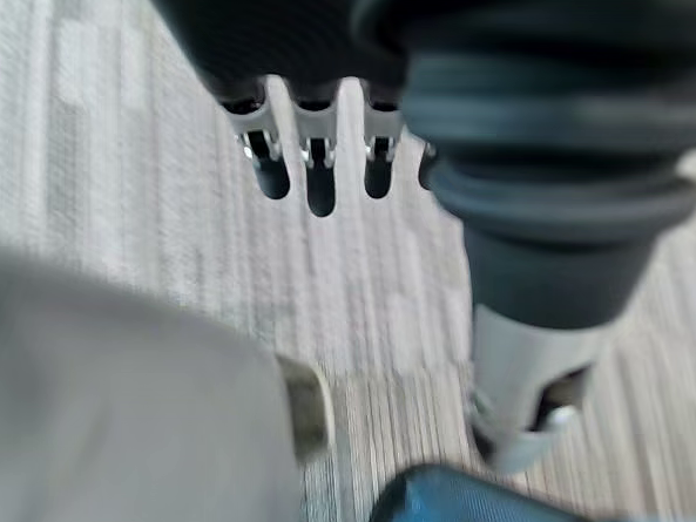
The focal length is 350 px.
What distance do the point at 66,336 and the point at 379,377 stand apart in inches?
15.17

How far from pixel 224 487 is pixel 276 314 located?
0.998 ft

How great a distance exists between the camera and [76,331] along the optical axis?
0.103 m

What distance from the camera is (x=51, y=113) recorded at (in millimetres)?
396

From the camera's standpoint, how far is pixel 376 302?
470 mm

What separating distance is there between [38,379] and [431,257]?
1.563ft

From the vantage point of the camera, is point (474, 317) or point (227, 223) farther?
point (227, 223)

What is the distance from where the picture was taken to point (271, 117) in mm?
144

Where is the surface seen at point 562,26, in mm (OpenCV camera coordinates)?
(23, -25, 39)

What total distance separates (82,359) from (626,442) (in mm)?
756

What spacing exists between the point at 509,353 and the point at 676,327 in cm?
88.8

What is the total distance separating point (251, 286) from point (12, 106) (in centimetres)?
31.0

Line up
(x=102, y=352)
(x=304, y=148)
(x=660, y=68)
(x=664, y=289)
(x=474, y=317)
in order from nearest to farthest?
1. (x=660, y=68)
2. (x=474, y=317)
3. (x=102, y=352)
4. (x=304, y=148)
5. (x=664, y=289)

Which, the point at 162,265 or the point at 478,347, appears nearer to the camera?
the point at 478,347

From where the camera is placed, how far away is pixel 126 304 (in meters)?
0.120

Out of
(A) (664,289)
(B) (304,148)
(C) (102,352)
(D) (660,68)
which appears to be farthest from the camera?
(A) (664,289)

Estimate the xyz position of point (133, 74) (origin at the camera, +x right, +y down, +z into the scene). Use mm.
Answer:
(-256, -222, 440)

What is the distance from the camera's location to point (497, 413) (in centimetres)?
7.0

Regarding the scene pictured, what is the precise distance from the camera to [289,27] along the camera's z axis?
0.221 feet

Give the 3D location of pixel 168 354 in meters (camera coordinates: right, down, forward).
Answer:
(-0.060, 0.032, 0.120)

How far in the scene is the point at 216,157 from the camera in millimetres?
448

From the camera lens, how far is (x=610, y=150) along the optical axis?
4.2 centimetres

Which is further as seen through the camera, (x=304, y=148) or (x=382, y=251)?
(x=382, y=251)
